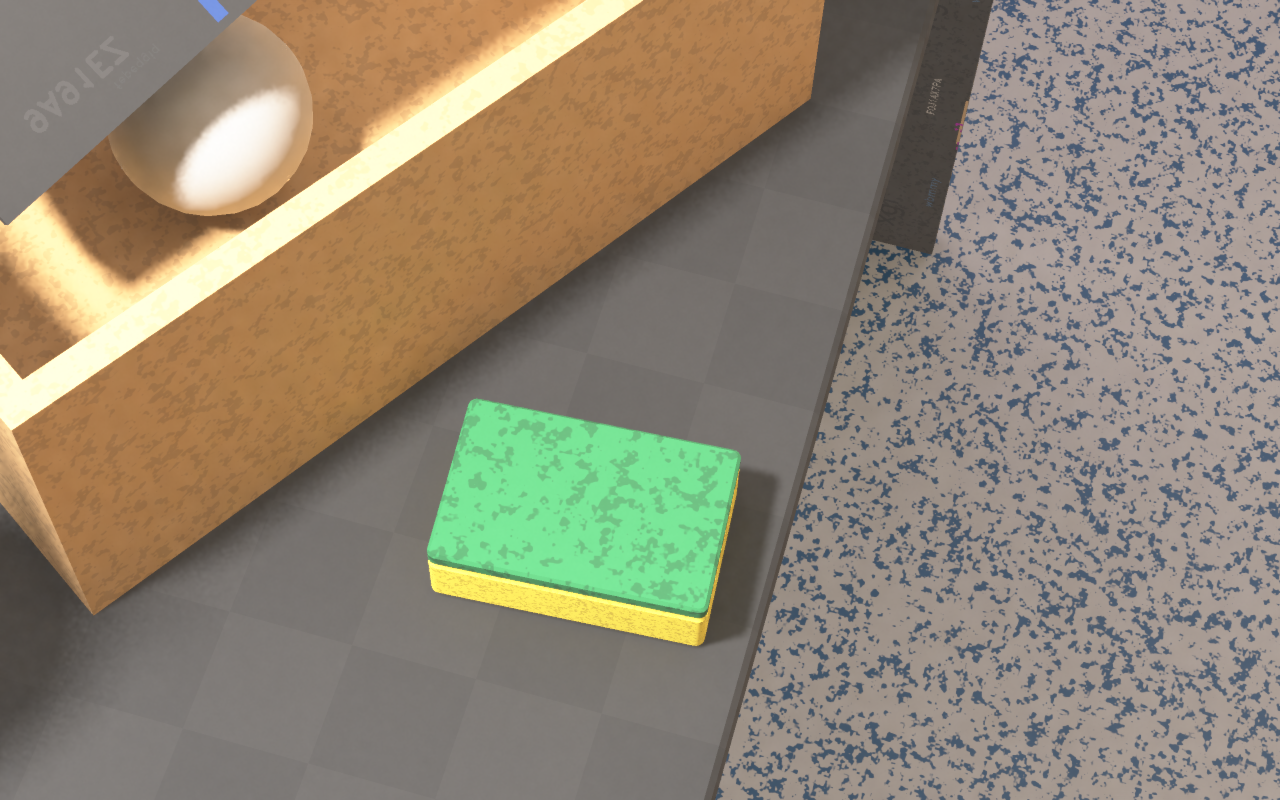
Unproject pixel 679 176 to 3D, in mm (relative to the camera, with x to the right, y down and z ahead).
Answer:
(13, -75, 799)

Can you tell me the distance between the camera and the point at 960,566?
1.739 meters

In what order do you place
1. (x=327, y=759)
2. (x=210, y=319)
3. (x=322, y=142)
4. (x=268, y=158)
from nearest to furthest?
1. (x=210, y=319)
2. (x=327, y=759)
3. (x=268, y=158)
4. (x=322, y=142)

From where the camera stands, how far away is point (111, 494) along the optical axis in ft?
2.244

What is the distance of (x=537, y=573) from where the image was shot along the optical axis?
70.8 cm

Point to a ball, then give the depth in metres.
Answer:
(221, 126), 0.745 metres

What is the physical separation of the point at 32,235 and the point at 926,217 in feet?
3.679

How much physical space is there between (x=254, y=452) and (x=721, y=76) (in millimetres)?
192

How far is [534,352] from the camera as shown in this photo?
2.549 ft

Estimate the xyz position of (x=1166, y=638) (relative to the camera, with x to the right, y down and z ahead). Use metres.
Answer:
(0.378, 0.171, 1.715)

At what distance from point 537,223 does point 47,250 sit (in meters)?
0.168

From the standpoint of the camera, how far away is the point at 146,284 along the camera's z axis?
78.3cm

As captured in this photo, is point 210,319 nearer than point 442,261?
Yes

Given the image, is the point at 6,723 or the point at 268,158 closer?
the point at 6,723

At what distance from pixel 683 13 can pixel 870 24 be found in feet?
0.470

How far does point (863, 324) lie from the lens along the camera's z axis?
1836mm

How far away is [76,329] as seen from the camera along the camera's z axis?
0.774 metres

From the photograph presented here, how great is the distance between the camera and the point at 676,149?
2.567ft
